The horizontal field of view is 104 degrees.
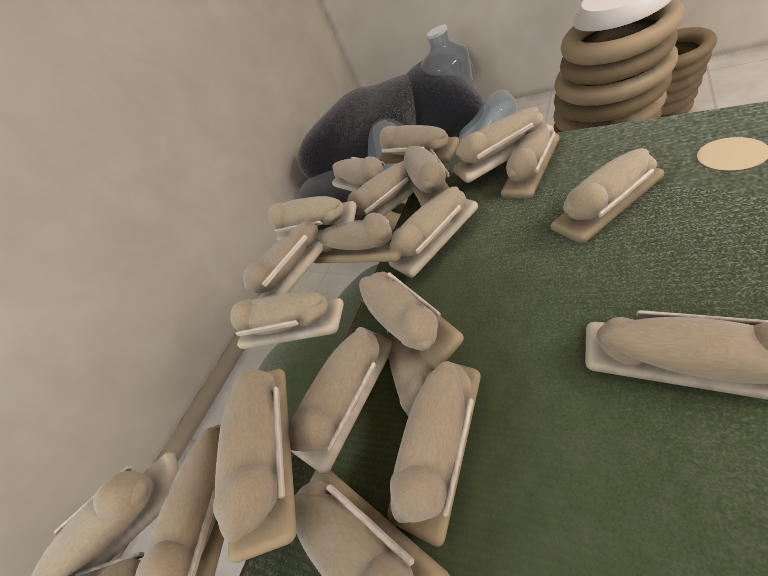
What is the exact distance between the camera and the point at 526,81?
2.221m

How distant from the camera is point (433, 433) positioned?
1.513ft

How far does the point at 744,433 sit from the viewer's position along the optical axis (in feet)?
1.391

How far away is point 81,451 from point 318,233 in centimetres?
154.4

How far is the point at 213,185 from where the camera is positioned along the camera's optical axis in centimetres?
172.1

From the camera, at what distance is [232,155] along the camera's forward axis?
1.800 meters

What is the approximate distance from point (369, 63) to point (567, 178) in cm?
239.9

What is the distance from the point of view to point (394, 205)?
3.086 ft

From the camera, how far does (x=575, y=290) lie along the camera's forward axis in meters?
0.628

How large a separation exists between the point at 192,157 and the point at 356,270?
1.089m

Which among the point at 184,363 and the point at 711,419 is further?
the point at 184,363

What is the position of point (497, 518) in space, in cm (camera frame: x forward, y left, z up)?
(47.7, -18.0, -36.5)

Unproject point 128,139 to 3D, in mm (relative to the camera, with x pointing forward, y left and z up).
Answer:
(1380, 1169, 680)

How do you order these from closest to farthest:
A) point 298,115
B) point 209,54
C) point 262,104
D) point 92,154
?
point 92,154, point 209,54, point 262,104, point 298,115

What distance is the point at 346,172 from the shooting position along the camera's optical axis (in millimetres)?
998

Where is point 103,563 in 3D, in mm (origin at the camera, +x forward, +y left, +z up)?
(570, 531, -521)

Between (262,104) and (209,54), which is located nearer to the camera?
(209,54)

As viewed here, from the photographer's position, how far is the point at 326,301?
2.169 feet

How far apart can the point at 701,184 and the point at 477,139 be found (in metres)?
0.494

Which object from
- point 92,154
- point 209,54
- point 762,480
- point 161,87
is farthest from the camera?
point 209,54

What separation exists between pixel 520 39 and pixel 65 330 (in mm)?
3016

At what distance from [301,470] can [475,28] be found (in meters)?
2.715

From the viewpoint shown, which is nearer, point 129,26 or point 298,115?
point 129,26
